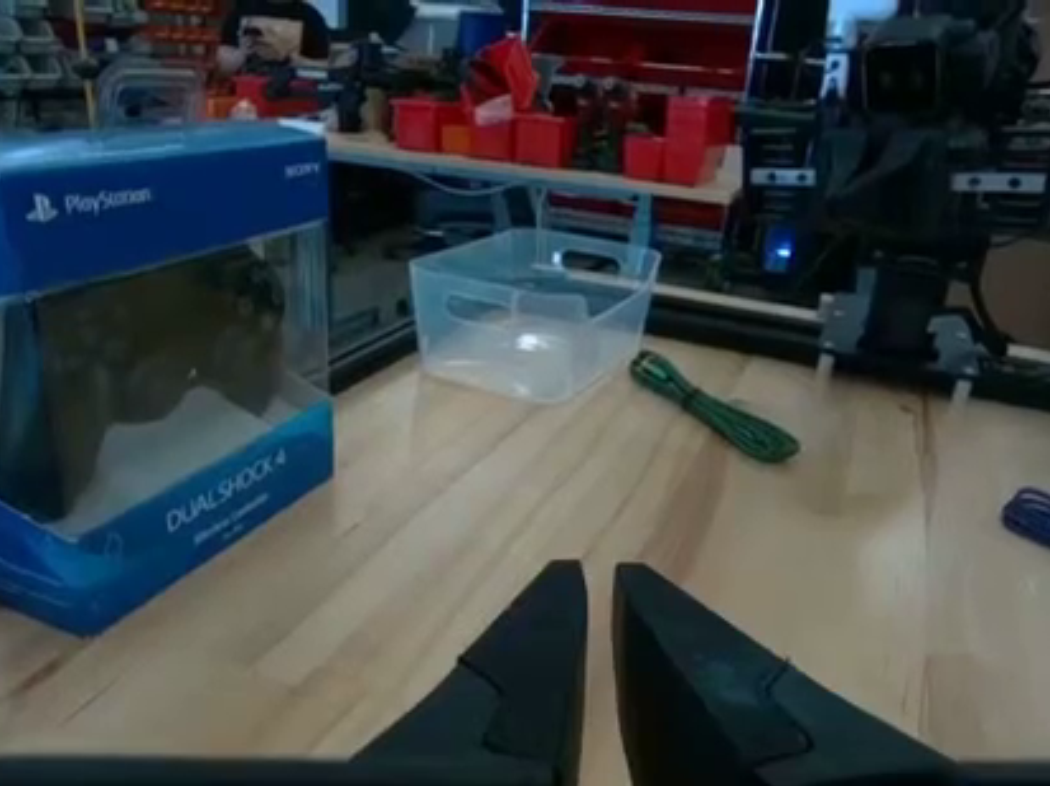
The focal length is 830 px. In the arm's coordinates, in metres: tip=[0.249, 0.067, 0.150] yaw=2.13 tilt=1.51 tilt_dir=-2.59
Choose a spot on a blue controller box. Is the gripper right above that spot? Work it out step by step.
Blue controller box: pixel (110, 255)
Where the gripper would land: below the picture
Gap right in the picture ≈ -0.165 m
Gap up in the picture ≈ 0.206 m
Picture right, in the arm's axes = (cos(yaw), sin(yaw)) = (cos(2.13), sin(2.13)) = (-0.531, 0.848)
Picture up, in the arm's axes = (-sin(yaw), cos(yaw)) = (-0.848, -0.531)
Move = gap right × picture right + gap up × picture up = -0.165 × (-0.531, 0.848) + 0.206 × (-0.848, -0.531) = (-0.087, -0.249) m
Goal = tip + move = (0.249, 0.067) + (-0.087, -0.249) = (0.162, -0.182) m
Length of the move = √((-0.087)² + (-0.249)²) = 0.264 m
Lined up (within 0.02 m)? 0.264 ≥ 0.02, so no
